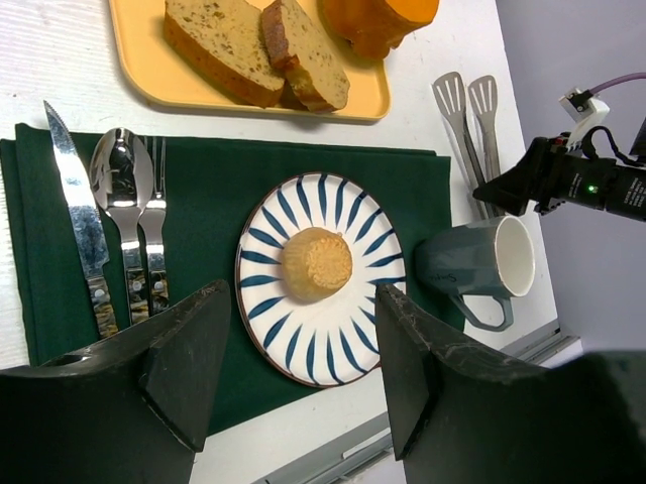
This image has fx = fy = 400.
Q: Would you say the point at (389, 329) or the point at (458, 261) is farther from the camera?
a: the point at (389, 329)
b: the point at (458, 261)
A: b: the point at (458, 261)
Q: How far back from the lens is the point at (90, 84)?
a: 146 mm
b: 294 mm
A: b: 294 mm
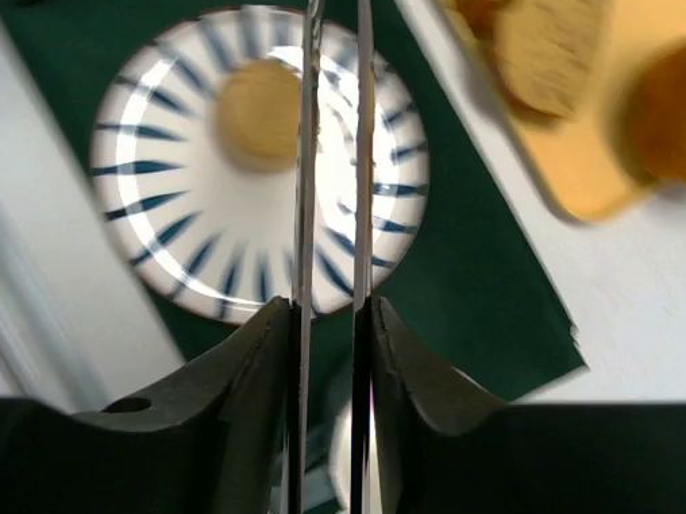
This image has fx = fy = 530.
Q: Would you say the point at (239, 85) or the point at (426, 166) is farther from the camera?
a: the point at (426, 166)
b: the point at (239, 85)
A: a: the point at (426, 166)
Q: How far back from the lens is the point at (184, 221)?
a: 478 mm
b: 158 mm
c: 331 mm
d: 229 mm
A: c: 331 mm
